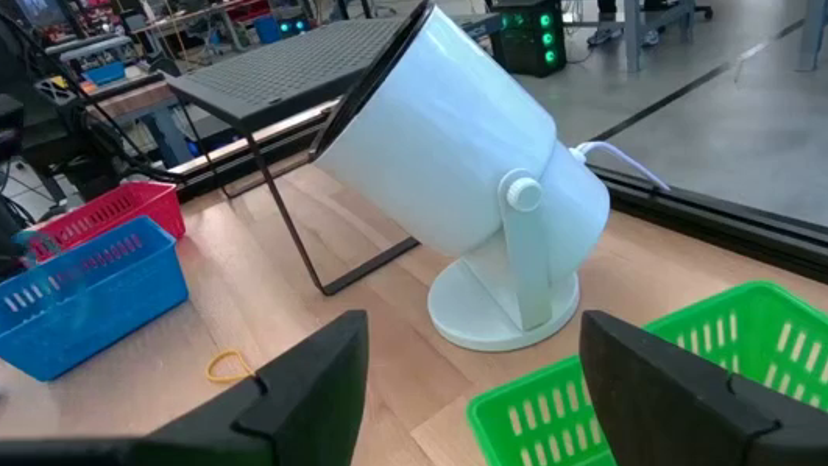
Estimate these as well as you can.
How far in the gripper's pointing direction does the green basket at [747, 357] lie beyond the fingertips? (Unit: cm) Use a full sentence.
Depth-wise, along the approach, the green basket at [747, 357] lies in front of the fingers by 11.0 centimetres.
sideways and vertical correction to aim the gripper at the green basket at [747, 357]? (Unit: cm) Use a full sentence.
Pointing the fingers straight at the green basket at [747, 357] calls for a shift of 13.8 centimetres to the right and 7.7 centimetres down.
